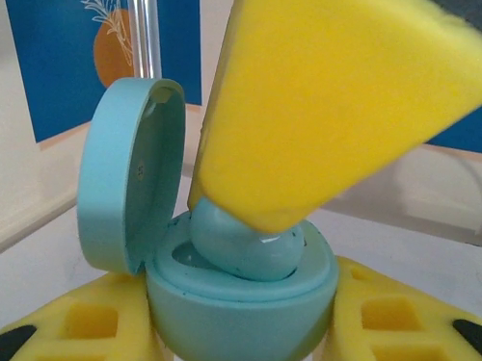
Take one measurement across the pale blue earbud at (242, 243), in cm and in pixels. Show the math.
Real size ≈ 2.1 cm
Edge pixels: (190, 230), (300, 259)
Size in the image = √((300 − 190)² + (259 − 230)²) = 114 px
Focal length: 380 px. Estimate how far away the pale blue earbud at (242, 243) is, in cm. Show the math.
Distance = focal length × real size ÷ size in the image = 380 × 2.1 ÷ 114 = 7.0 cm
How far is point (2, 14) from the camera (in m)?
0.521
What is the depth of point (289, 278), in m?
0.067
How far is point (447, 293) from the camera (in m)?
0.489
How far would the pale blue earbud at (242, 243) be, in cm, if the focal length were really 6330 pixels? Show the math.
Distance = focal length × real size ÷ size in the image = 6330 × 2.1 ÷ 114 = 116.6 cm
